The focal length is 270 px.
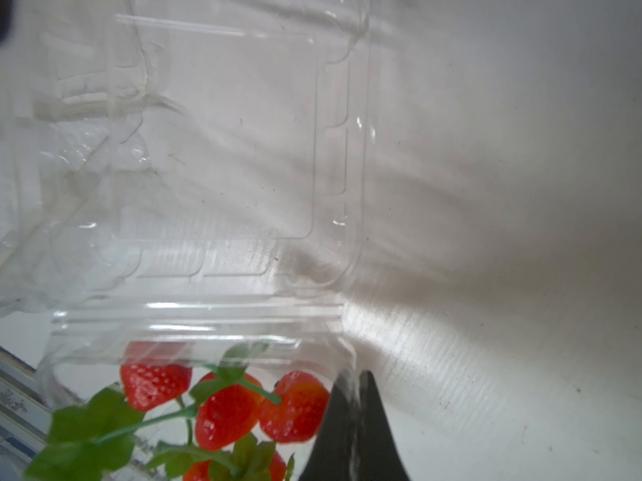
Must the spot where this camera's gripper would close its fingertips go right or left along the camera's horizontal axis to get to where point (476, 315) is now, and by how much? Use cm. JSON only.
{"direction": "right", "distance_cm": 7.0}

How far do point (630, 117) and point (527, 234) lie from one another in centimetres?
6.0

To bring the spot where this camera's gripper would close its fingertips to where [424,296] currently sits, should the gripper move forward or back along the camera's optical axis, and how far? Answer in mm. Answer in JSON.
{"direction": "forward", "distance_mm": 42}

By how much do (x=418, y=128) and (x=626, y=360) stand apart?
0.472ft

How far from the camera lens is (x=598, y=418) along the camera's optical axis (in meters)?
0.123

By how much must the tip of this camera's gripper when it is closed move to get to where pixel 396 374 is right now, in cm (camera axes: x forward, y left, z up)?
(5.3, -3.3, -2.0)

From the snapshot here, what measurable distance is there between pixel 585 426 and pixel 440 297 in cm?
9.4

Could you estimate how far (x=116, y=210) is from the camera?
0.576 feet

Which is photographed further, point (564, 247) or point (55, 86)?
point (55, 86)

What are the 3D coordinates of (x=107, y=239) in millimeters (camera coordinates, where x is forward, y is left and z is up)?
(180, 132, 0)

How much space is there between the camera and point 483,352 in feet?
0.437

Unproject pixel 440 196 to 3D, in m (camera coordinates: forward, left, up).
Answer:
(0.127, -0.059, 0.020)

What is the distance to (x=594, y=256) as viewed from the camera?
0.114 metres

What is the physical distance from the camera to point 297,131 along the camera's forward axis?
139 mm

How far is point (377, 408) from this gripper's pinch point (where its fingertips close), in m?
0.021

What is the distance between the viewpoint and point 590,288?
0.381 ft

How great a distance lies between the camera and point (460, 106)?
11.9 cm

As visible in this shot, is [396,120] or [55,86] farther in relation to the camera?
[55,86]

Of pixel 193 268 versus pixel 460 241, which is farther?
pixel 193 268

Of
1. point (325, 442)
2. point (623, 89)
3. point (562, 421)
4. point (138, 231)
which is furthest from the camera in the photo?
point (138, 231)

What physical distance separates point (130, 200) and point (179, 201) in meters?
0.034

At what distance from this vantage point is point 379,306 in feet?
0.472

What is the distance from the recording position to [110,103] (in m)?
0.166

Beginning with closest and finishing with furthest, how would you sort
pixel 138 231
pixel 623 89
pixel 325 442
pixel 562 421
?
pixel 325 442, pixel 623 89, pixel 562 421, pixel 138 231

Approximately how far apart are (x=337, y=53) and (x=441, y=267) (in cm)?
11.1

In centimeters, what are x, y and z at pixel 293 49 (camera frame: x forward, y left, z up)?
(13.4, 1.3, 8.8)
